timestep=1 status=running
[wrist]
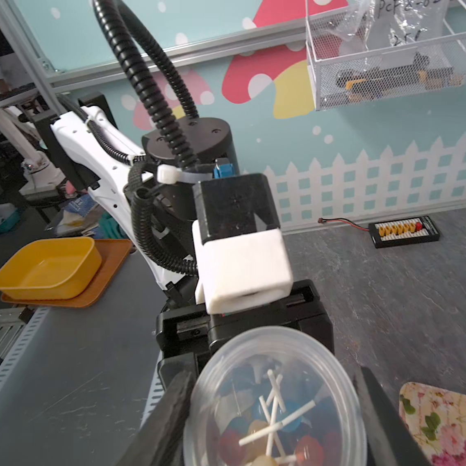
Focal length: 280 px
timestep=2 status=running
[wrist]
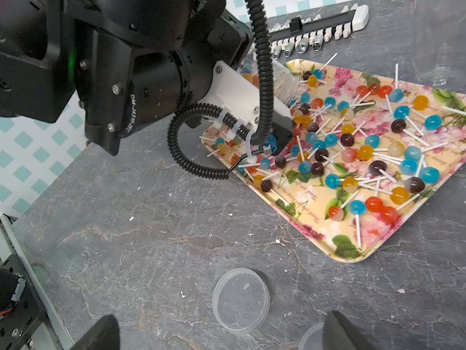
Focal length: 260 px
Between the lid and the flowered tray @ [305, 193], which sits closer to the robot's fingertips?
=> The lid
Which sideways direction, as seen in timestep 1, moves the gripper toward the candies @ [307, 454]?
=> Right
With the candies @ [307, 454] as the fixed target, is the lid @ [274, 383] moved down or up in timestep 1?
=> Down
